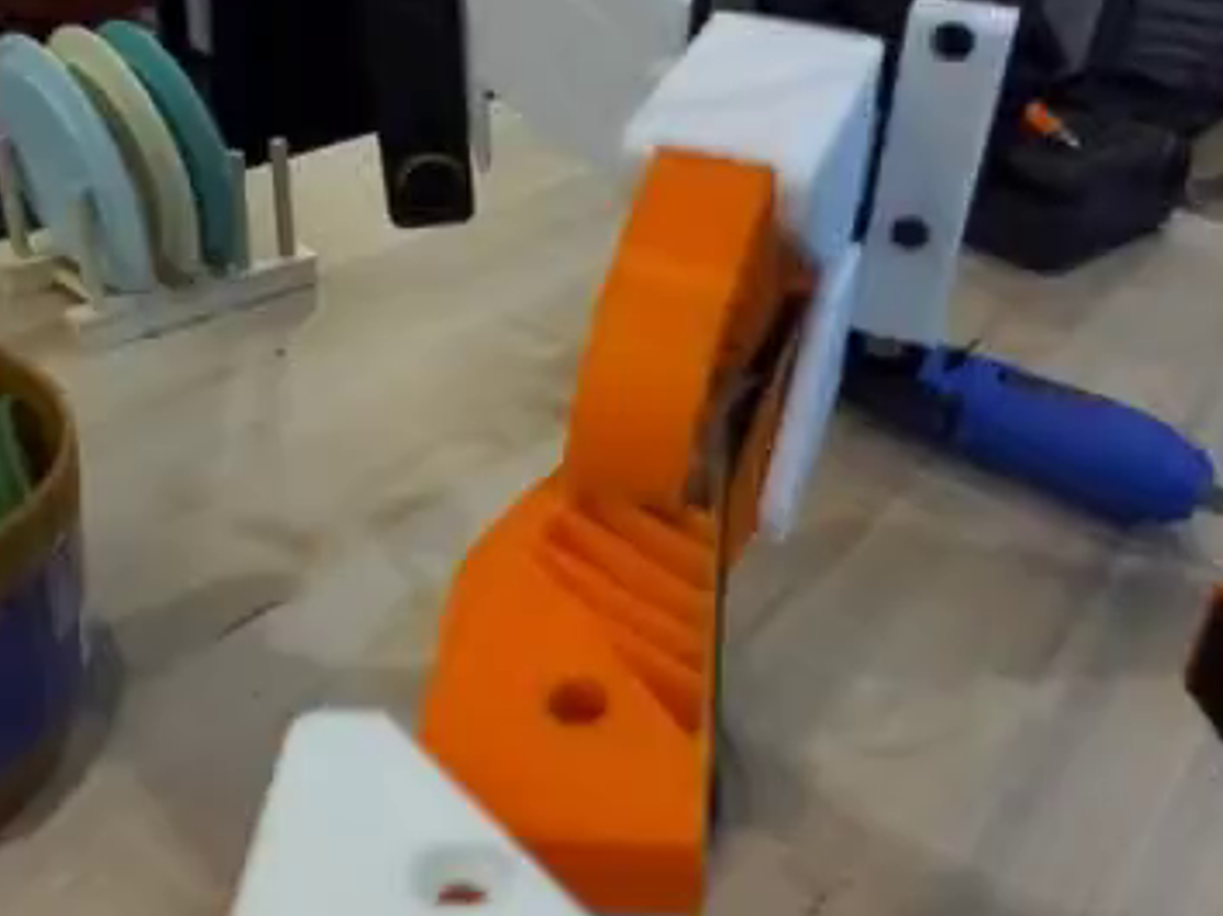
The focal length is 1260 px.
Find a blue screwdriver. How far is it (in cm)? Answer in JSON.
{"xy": [1051, 437], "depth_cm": 53.2}
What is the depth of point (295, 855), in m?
0.109
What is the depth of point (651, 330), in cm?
15.3
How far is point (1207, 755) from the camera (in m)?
0.431
